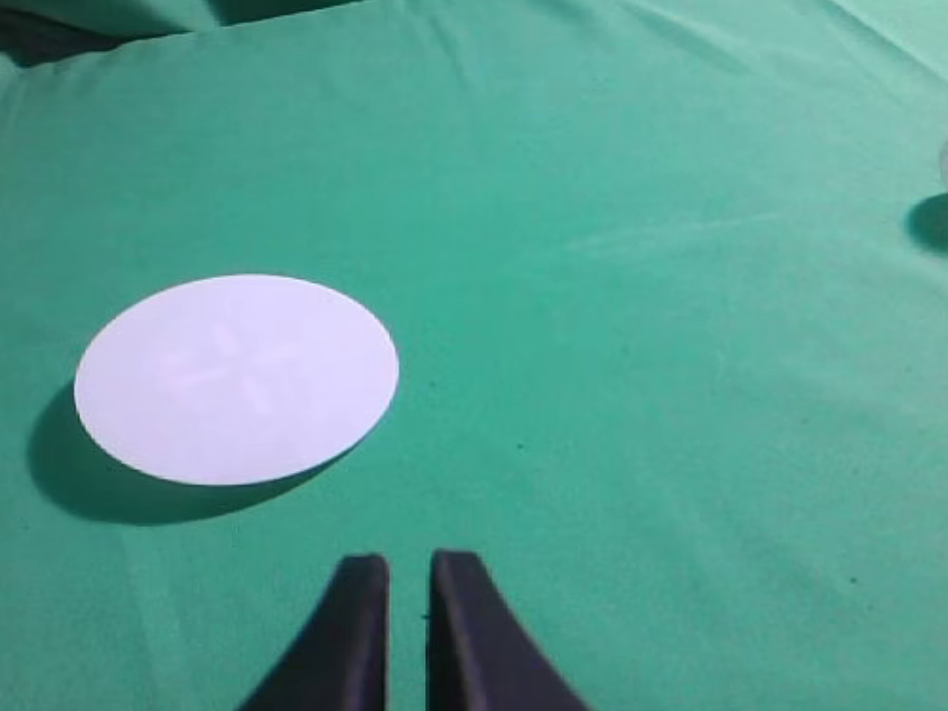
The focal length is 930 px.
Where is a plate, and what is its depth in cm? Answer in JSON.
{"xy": [238, 379], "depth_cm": 34.5}
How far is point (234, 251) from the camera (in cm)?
42.9
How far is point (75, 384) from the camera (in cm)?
36.6
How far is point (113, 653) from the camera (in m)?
0.27
